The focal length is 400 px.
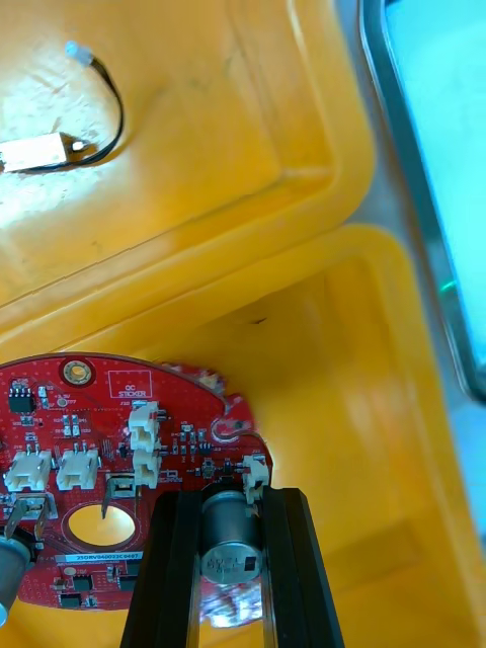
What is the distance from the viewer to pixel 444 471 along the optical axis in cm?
20.3

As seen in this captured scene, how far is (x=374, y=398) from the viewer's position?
0.840 ft

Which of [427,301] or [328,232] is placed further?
[427,301]

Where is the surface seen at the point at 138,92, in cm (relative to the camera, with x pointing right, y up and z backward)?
(-4.6, 10.8, -19.2)

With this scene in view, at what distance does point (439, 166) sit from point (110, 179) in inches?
6.97

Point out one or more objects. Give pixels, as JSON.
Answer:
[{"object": "board", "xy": [100, 444]}]

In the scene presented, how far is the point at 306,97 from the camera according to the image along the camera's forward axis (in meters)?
0.148

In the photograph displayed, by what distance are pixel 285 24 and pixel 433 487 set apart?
22.8 cm

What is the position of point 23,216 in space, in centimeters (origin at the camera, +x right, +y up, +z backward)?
(-10.8, 5.1, -20.4)

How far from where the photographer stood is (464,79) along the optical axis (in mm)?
204

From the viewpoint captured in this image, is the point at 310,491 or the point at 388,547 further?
the point at 388,547

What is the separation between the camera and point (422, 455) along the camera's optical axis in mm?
201

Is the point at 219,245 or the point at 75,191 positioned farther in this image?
the point at 75,191

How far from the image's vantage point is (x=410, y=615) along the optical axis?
0.967 ft

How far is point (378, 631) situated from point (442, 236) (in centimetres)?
29.4

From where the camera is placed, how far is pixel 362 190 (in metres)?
0.153

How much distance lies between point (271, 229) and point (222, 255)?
0.022m

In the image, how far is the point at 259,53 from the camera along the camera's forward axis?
191 mm
